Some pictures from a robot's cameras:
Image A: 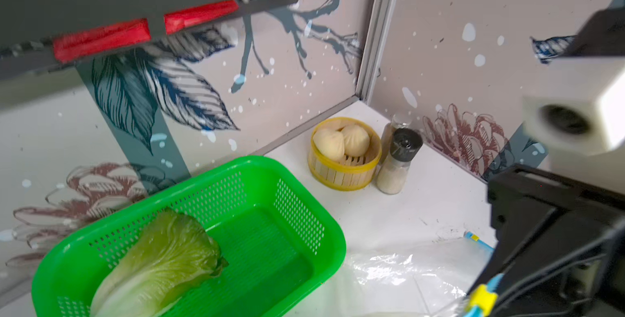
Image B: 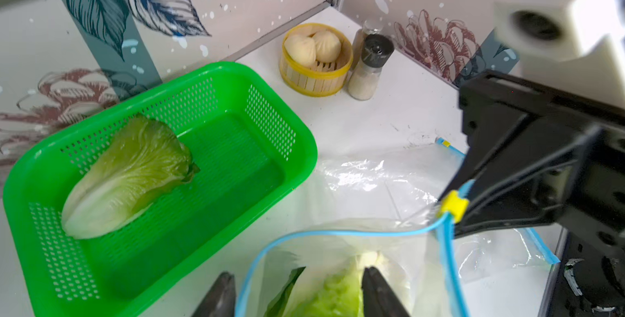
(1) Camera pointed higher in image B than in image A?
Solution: no
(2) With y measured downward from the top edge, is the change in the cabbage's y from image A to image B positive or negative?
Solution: negative
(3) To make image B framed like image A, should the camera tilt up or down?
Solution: up
